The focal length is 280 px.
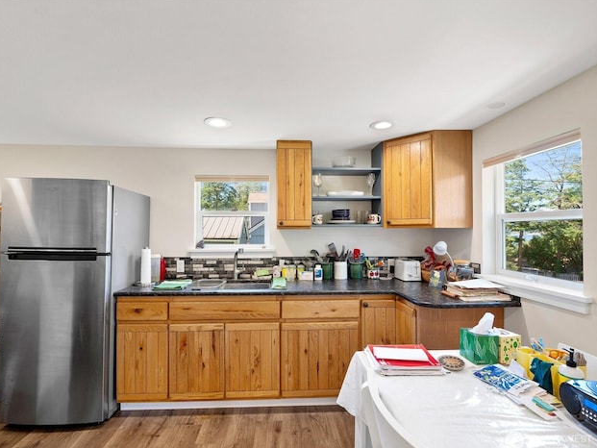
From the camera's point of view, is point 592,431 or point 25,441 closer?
point 592,431

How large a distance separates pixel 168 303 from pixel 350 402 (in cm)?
153

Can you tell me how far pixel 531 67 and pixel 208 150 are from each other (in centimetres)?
255

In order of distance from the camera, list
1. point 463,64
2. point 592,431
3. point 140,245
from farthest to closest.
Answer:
point 140,245, point 463,64, point 592,431

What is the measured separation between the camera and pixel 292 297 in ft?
7.22

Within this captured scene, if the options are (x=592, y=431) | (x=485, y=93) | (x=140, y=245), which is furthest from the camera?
(x=140, y=245)

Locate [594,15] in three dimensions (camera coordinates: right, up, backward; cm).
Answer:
(118, 83, -112)

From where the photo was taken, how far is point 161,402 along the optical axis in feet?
7.04

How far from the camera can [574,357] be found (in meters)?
1.02

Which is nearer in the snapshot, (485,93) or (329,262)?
(485,93)

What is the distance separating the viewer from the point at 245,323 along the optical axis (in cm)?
217

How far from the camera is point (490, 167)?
229cm

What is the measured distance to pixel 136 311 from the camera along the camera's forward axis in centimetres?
211

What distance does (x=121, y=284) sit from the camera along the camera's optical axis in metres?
2.18

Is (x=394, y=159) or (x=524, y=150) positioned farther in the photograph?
(x=394, y=159)

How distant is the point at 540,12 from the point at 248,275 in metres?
2.62

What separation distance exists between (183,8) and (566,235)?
2367 mm

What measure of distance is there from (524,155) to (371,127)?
108cm

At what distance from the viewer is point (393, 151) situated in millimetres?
2595

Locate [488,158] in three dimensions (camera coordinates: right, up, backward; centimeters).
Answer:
(153, 53, -224)

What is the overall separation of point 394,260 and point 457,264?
62 centimetres

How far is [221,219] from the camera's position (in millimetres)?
2907

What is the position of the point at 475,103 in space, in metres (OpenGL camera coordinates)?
(1.20, 0.82, -1.89)
